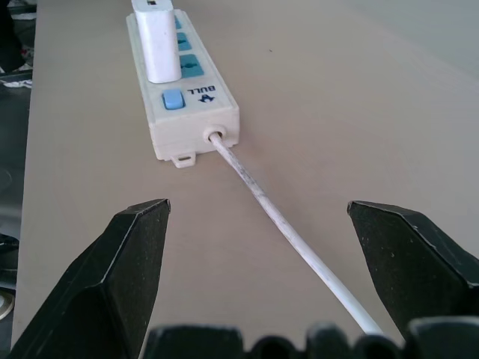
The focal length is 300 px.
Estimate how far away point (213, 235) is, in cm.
17.4
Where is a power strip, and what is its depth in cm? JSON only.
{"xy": [184, 112], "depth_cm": 19.0}
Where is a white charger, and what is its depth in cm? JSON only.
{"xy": [156, 42], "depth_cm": 18.6}
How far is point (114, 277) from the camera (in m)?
0.061
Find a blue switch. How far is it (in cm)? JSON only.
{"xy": [172, 98], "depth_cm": 19.3}
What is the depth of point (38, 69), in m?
0.292
